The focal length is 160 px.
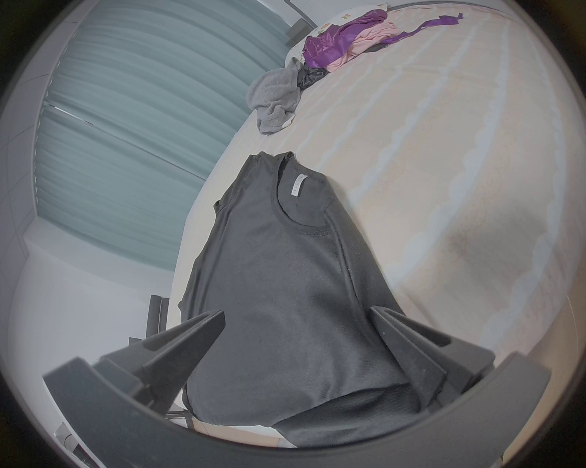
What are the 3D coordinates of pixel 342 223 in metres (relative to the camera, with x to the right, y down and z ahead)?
(0.044, -0.010, 0.135)

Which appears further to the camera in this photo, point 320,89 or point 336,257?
point 320,89

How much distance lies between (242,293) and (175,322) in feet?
1.878

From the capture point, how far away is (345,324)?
0.104 metres

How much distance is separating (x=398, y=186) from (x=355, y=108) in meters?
0.160

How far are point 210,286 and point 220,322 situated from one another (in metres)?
0.263

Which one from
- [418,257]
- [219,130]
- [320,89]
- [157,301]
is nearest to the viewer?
[418,257]

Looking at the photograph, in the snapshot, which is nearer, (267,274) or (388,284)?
(388,284)

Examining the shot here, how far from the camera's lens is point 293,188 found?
0.211 meters

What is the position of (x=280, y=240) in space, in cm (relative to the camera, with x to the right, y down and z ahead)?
(-1.5, 0.7, 19.3)

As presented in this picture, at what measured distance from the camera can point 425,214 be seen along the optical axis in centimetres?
9.2

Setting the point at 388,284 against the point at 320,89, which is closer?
the point at 388,284

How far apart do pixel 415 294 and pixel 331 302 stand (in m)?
0.062

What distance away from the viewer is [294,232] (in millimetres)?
180

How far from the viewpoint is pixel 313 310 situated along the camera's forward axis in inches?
5.07

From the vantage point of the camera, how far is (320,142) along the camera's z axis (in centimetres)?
21.1

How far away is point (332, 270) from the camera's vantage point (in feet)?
0.426

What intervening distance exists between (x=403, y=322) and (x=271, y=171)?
26.7 centimetres

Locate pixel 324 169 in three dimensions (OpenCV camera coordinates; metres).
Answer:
(0.039, -0.079, 0.184)

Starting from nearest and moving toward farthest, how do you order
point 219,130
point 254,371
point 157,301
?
point 254,371 < point 219,130 < point 157,301

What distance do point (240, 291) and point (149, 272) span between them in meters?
2.590

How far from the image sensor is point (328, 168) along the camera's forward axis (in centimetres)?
18.1

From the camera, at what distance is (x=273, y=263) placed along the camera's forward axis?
0.620 feet
